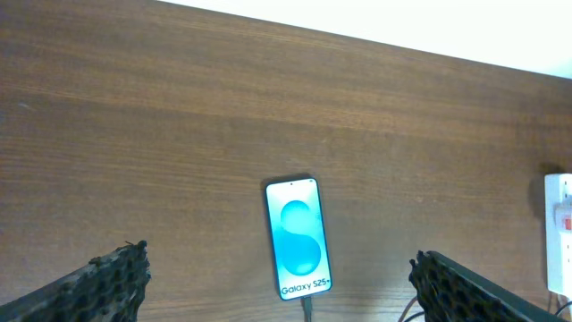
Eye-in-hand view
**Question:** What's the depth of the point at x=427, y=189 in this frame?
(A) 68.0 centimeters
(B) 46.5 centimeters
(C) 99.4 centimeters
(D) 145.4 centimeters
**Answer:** B

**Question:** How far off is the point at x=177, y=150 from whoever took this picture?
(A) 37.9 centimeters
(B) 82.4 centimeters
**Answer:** A

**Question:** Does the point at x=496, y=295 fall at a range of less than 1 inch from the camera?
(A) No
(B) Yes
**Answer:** A

